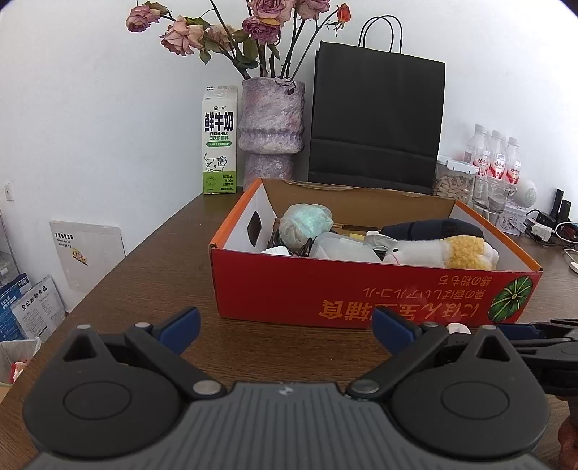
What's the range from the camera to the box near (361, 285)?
19.0 centimeters
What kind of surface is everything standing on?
Everything is standing on a dark brown wooden-looking tabletop.
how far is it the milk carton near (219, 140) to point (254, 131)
8.3 centimeters
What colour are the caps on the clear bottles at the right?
White
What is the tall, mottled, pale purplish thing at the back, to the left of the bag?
It is a vase holding pink flowers.
